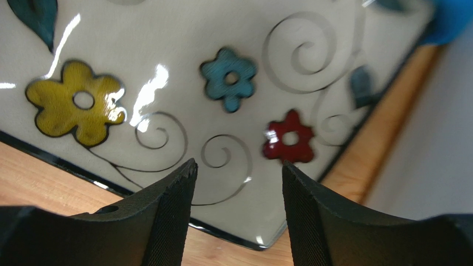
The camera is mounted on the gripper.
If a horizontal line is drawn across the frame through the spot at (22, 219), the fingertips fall above it.
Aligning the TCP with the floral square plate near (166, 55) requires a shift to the left.
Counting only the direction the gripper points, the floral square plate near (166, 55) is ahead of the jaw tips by 4 cm.
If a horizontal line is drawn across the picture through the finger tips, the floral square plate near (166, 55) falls above it.
